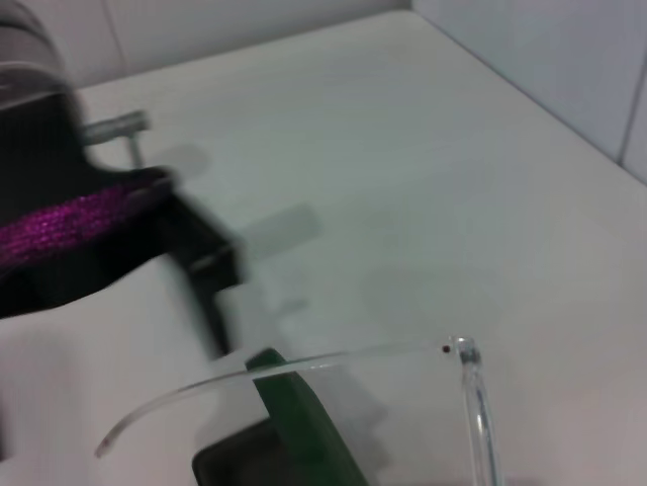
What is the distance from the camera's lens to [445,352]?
0.401 metres

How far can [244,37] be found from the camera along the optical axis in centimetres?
76.6

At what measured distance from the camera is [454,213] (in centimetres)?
50.2

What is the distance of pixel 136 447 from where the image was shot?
1.207 ft

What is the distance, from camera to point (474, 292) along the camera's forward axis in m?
0.438

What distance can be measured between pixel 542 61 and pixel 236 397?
42.3 cm

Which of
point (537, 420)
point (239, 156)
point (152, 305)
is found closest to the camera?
point (537, 420)

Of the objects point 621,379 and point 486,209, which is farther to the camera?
point 486,209

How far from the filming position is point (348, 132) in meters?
0.603

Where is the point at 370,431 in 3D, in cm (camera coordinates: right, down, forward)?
(2.4, 11.1, 36.3)

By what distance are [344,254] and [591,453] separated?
8.55 inches

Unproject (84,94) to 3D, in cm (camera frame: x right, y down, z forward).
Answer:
(-27.8, -16.9, 69.8)

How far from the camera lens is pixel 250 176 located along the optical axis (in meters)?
0.561

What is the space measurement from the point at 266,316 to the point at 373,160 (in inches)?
7.96

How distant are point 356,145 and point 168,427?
1.048ft

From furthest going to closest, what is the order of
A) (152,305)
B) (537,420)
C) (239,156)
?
(239,156) > (152,305) > (537,420)

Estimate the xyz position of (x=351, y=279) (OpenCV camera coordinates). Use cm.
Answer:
(1.6, 2.6, 45.5)

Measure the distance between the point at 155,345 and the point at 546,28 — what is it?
0.438 meters

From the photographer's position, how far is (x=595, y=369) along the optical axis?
0.384 metres

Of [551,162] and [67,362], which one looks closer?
[67,362]

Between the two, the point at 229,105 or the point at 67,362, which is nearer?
the point at 67,362

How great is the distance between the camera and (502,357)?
1.296 feet

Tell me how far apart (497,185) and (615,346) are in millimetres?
177
